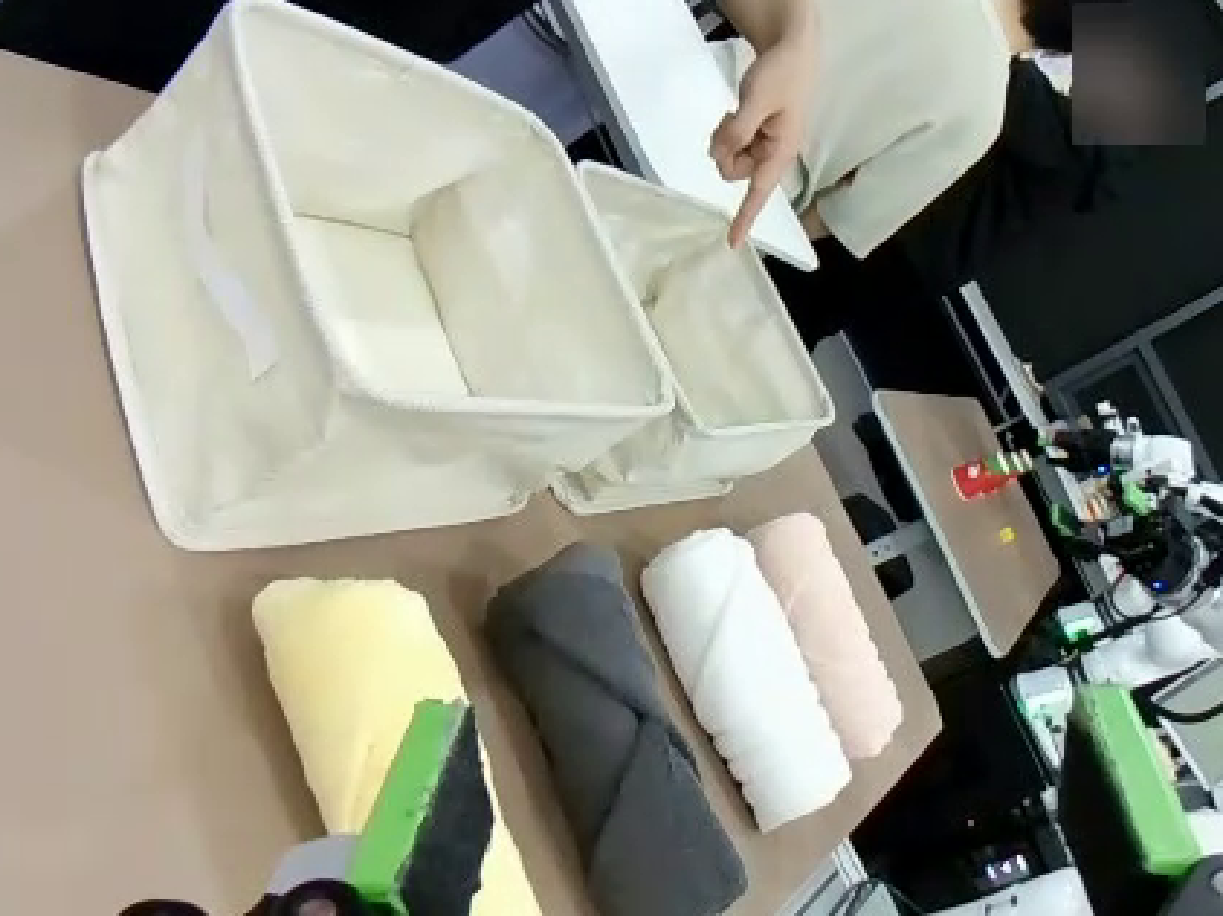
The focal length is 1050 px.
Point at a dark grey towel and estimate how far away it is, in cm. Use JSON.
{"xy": [662, 862], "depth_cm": 50.3}
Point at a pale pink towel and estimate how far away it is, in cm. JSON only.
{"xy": [798, 558], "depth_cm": 88.6}
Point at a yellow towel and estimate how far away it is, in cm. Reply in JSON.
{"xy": [352, 644], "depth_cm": 40.1}
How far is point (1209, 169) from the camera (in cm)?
409.1
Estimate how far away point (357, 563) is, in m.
0.506
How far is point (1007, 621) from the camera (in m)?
2.131
